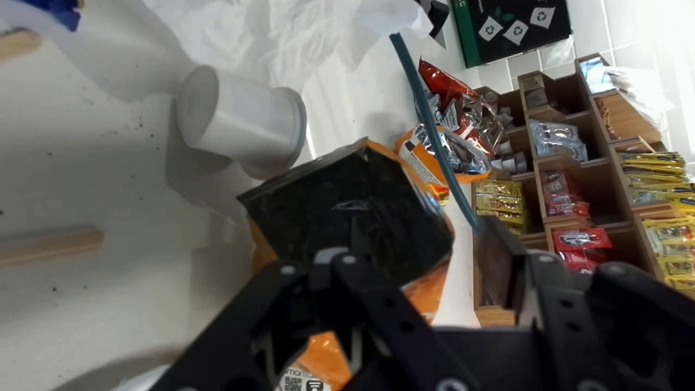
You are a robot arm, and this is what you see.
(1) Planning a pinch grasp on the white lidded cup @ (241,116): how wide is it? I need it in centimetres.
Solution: About 3 centimetres
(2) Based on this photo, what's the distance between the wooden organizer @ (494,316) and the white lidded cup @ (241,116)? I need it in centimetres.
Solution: About 62 centimetres
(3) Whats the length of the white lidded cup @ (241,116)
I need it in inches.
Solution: About 2 inches
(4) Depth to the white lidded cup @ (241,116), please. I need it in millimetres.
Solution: About 170 millimetres
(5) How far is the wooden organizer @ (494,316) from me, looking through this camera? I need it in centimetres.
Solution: About 66 centimetres
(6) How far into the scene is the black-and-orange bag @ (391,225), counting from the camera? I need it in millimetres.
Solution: About 164 millimetres
